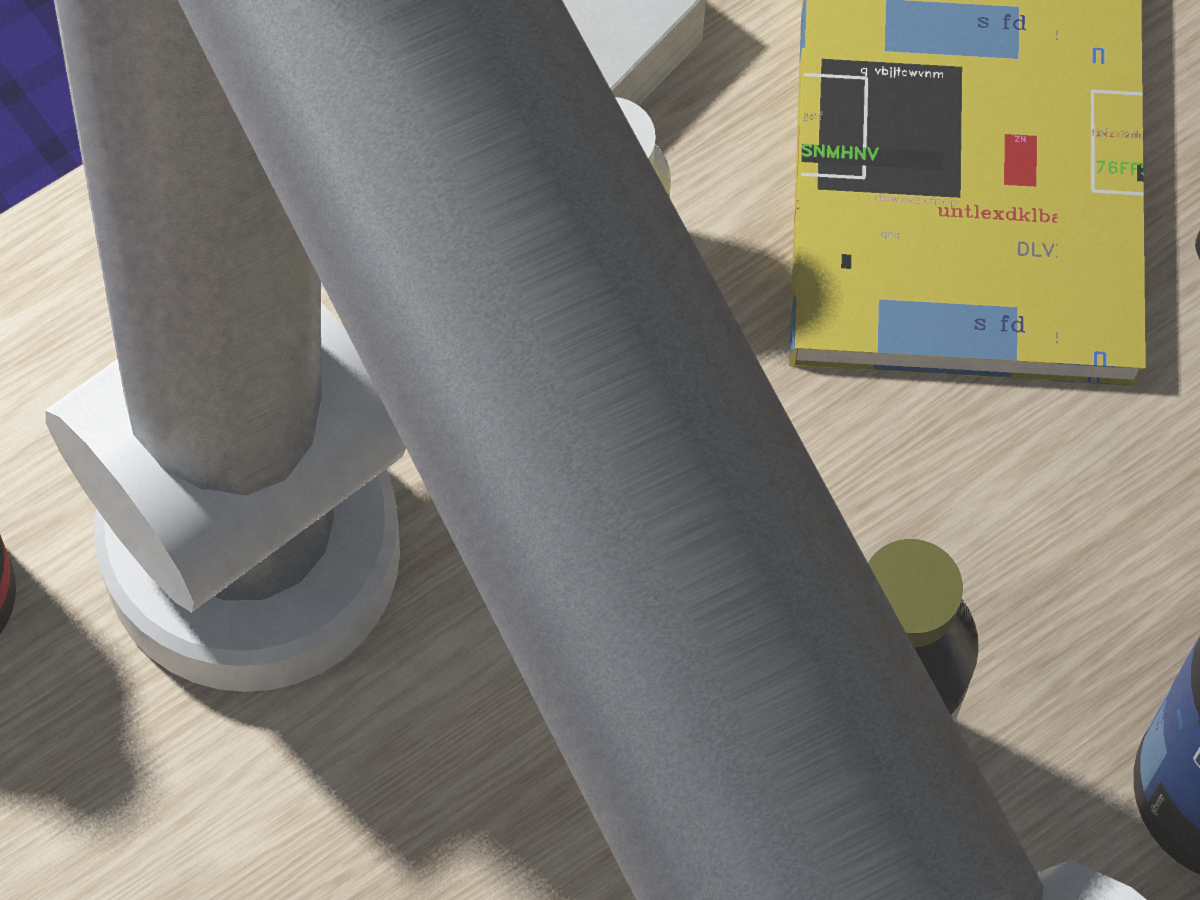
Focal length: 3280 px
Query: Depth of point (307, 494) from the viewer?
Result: 103.1 centimetres.
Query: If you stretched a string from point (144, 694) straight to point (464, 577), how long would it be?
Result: 11.8 centimetres.
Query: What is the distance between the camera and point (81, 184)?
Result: 120.6 centimetres.
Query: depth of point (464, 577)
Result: 114.9 centimetres.
